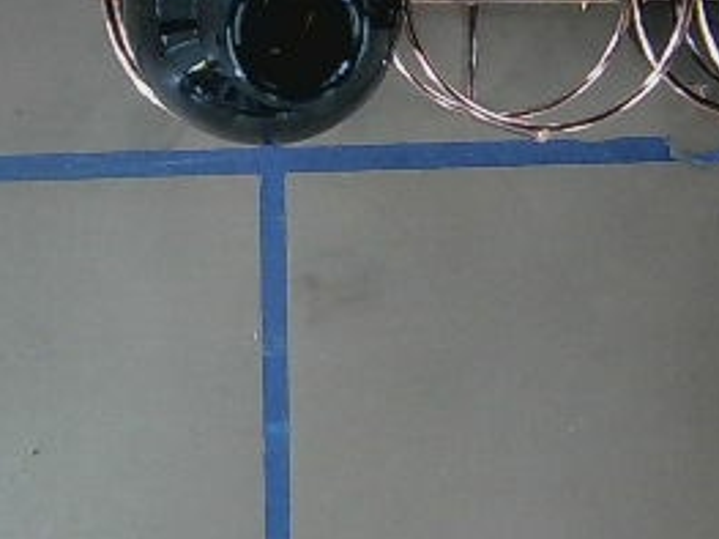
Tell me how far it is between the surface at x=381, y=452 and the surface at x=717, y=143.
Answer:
0.176 m
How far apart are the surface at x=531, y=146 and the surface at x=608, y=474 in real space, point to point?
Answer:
0.132 m
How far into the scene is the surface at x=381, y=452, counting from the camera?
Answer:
0.501 m
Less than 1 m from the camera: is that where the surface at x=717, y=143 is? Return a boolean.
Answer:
true
